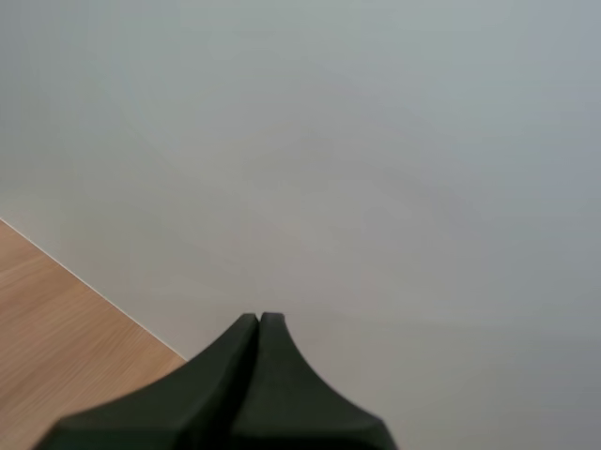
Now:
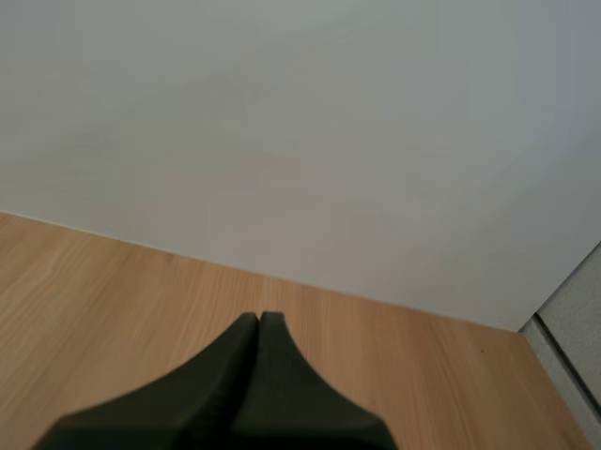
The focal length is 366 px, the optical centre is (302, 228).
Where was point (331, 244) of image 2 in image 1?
out of view
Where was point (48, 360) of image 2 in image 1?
out of view
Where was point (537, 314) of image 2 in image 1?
out of view
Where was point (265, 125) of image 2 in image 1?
[373, 375]
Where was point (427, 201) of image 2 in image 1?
out of view
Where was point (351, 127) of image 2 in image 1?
[461, 414]
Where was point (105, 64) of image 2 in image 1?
[249, 280]
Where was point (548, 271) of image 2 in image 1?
out of view
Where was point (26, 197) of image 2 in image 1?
[156, 324]
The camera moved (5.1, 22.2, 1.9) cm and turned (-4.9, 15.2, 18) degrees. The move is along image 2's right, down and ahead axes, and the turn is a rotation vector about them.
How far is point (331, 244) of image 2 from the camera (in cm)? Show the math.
Match in image 1: out of view, so can't triangulate
Depth ≈ 48.5 cm
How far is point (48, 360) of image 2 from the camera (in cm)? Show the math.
Match in image 1: out of view, so can't triangulate
Depth ≈ 34.1 cm
